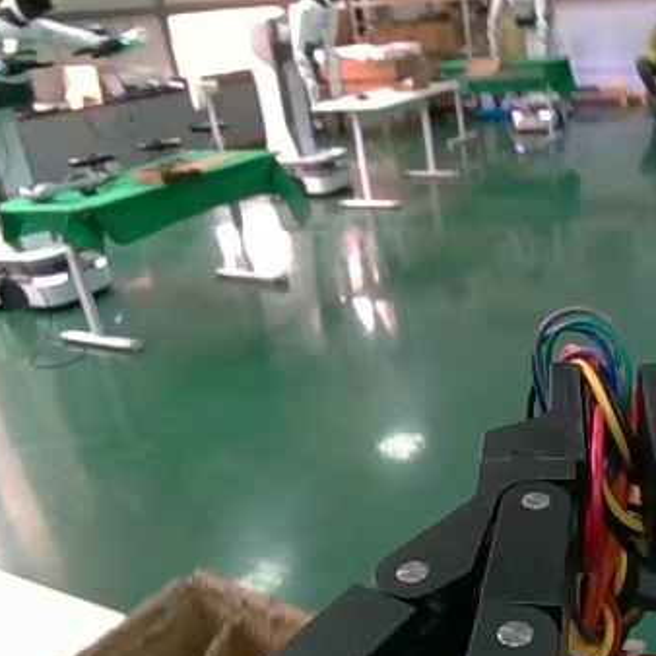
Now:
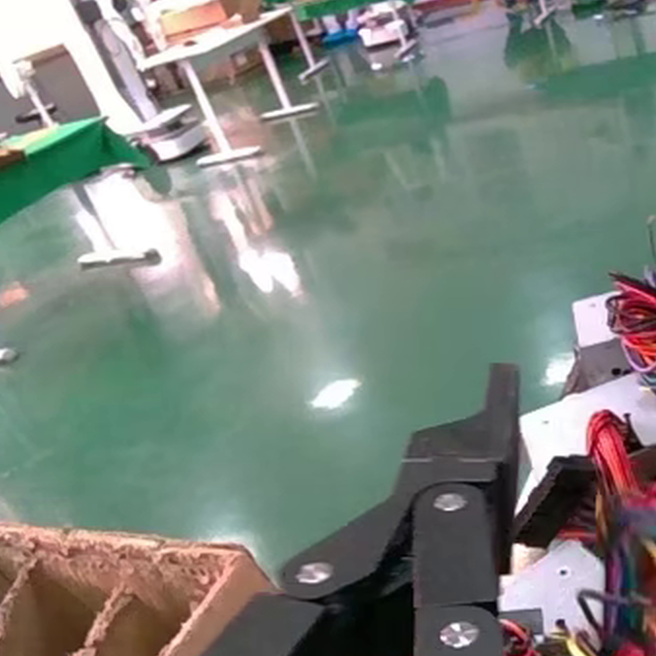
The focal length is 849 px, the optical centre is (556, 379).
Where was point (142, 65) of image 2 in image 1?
[315, 107]
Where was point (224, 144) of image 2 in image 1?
[367, 192]
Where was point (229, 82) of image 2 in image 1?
[383, 133]
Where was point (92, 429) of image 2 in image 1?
[194, 435]
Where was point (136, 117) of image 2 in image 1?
[296, 150]
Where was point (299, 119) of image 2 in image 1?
[439, 183]
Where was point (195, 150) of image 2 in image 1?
[339, 191]
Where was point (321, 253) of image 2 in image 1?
[427, 309]
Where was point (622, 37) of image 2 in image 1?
out of view
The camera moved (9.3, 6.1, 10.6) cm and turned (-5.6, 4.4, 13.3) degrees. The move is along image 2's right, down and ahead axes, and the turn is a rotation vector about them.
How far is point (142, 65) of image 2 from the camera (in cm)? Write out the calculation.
Match in image 1: (315, 107)
Lens distortion: small
Corrected for the turn = (315, 107) rotated by (5.6, -4.4, -13.3) degrees = (163, 79)
Parallax in x = 163 - 142 = 21 px
Pixels from centre = 163 - 556 = -393 px
Depth = (focal length * move right - pixels from centre * move ahead) / parallax = (849 * 9.3 - (-393) * 10.6) / 21 = (7895.7 - (-4165.8)) / 21 = 12061.5 / 21 = 574.4 cm
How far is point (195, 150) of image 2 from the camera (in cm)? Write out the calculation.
Match in image 1: (339, 191)
Lens distortion: small
Corrected for the turn = (339, 191) rotated by (5.6, -4.4, -13.3) degrees = (213, 163)
Parallax in x = 213 - 195 = 18 px
Pixels from centre = 213 - 556 = -343 px
Depth = (focal length * move right - pixels from centre * move ahead) / parallax = (849 * 9.3 - (-343) * 10.6) / 18 = (7895.7 - (-3635.8)) / 18 = 11531.5 / 18 = 640.6 cm
